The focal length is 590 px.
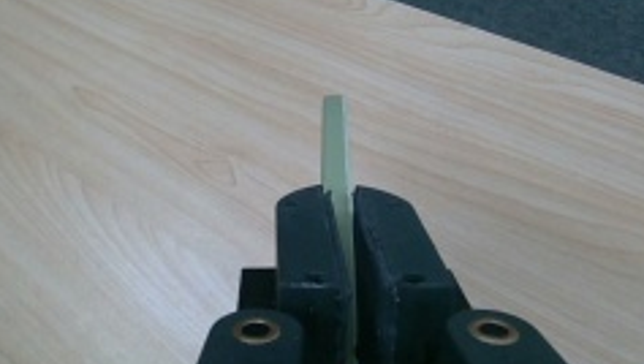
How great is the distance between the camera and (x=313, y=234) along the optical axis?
90mm

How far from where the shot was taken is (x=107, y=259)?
1.067ft

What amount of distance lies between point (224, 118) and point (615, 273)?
239 mm

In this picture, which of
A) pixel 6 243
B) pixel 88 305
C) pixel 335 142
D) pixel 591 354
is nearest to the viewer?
pixel 335 142

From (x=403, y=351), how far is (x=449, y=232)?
0.247 metres

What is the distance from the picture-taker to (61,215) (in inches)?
13.59

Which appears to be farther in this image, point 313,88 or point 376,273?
point 313,88

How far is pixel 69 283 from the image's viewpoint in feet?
1.044

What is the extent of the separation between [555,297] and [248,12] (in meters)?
0.286

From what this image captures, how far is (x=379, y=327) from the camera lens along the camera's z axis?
82 mm

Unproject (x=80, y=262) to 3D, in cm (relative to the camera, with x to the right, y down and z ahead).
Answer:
(-13.7, 4.5, 32.5)

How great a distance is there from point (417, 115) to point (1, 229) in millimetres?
261

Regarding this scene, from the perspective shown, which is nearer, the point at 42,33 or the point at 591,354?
the point at 591,354

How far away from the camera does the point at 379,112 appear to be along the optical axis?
37.1 cm

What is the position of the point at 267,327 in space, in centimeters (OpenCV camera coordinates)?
(-0.7, 1.8, 7.2)

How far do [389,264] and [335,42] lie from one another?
0.345 metres

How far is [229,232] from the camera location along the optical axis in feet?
1.079

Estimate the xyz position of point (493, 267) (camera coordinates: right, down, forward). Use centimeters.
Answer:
(8.6, 4.4, 30.5)

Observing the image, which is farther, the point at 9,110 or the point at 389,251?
the point at 9,110

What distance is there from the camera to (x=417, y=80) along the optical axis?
38.3 centimetres

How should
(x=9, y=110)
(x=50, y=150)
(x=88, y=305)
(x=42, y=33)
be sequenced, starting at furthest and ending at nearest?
(x=42, y=33) → (x=9, y=110) → (x=50, y=150) → (x=88, y=305)

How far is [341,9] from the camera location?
43.0 cm

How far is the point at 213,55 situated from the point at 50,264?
0.179 metres
